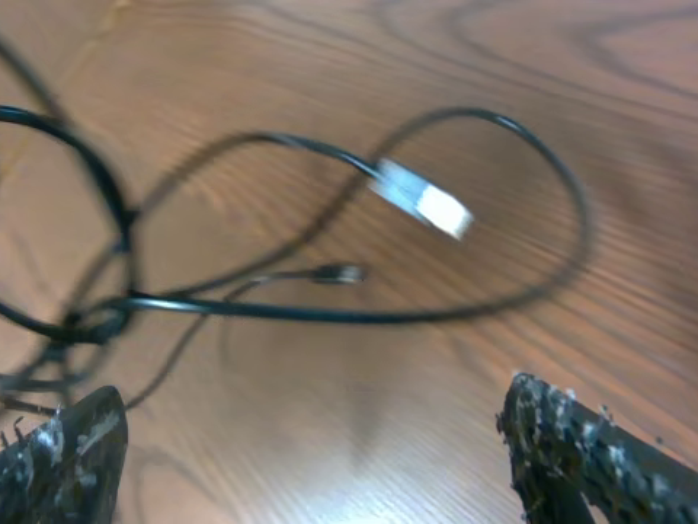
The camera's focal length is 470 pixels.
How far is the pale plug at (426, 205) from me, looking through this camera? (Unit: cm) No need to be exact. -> about 35 cm
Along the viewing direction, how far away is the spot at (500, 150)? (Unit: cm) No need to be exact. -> about 35 cm
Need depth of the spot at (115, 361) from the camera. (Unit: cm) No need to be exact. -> about 44 cm
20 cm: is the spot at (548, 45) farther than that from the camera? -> yep
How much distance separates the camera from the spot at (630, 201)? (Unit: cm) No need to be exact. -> about 30 cm
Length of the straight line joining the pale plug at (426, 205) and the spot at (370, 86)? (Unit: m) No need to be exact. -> about 0.14 m
